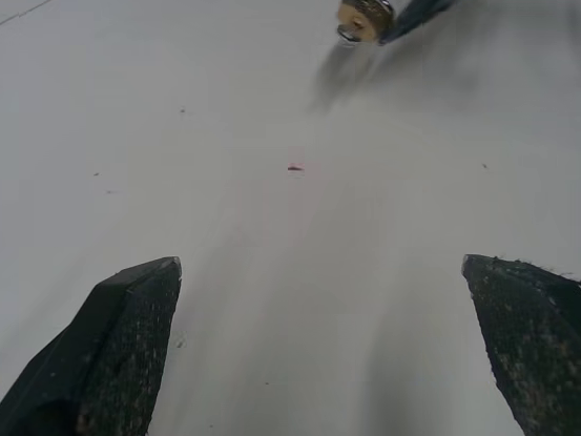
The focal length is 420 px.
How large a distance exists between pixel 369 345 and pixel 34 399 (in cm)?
10.9

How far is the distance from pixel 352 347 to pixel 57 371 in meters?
0.103

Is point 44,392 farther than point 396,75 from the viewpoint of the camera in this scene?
No

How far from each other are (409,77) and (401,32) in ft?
0.081

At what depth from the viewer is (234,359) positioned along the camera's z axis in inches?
5.33

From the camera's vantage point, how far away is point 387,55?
25.1 cm

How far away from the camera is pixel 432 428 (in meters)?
0.126

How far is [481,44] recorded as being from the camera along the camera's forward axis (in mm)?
267

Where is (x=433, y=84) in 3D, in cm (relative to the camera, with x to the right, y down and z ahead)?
(8.1, -7.6, 23.8)

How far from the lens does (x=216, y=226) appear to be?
0.167 m

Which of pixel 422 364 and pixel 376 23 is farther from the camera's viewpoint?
pixel 376 23

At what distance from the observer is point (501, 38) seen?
0.899 feet

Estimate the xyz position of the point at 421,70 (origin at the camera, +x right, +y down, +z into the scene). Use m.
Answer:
(0.077, -0.086, 0.245)

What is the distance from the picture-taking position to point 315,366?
0.137 m

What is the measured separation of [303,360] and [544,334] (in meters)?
0.083

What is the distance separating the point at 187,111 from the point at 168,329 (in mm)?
140

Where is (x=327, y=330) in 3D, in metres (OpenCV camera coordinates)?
(0.013, 0.040, 0.145)

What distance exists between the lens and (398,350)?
141 mm

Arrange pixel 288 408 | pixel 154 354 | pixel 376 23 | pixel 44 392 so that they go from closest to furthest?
pixel 44 392, pixel 154 354, pixel 288 408, pixel 376 23

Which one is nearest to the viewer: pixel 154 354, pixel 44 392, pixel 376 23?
pixel 44 392

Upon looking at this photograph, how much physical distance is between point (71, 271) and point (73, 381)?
104mm

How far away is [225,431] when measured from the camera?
0.394ft

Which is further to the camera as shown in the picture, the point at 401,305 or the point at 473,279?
the point at 401,305
